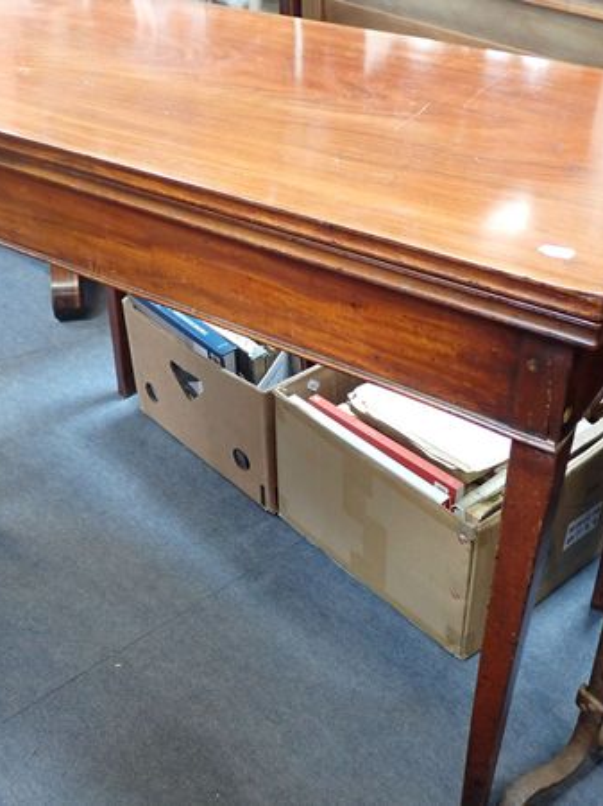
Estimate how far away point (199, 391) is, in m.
1.662
